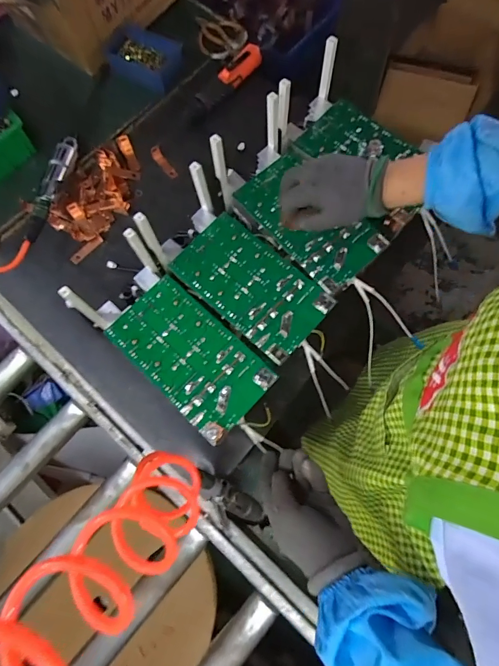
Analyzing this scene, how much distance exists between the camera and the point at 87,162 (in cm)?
77.1

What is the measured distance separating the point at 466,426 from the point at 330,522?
238 mm

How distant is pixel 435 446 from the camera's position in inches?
10.06

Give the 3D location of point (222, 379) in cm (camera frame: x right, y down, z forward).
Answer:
(-3.6, 6.3, 51.3)

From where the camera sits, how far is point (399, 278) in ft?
4.847

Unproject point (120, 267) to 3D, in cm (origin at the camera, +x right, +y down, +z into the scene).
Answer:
(-24.1, -12.3, 70.5)

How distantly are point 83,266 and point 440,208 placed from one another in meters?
0.623

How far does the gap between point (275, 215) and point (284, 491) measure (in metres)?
0.395

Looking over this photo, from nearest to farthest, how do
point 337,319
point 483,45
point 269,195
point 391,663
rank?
1. point 391,663
2. point 269,195
3. point 337,319
4. point 483,45

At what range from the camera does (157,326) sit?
0.537m

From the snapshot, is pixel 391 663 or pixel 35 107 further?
pixel 35 107

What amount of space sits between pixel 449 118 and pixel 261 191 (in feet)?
3.829

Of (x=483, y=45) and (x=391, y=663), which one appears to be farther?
(x=483, y=45)

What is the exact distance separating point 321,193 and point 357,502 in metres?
0.409

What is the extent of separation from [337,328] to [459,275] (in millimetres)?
628

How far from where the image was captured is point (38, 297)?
704 millimetres

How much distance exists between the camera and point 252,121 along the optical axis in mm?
813

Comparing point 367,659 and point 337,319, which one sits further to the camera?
point 337,319

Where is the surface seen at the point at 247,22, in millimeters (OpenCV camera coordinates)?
(-9, -1324, 1608)

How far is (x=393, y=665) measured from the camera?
301 mm

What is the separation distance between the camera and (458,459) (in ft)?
0.753

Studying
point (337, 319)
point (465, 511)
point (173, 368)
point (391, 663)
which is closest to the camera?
point (465, 511)

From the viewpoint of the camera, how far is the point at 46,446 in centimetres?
63.4
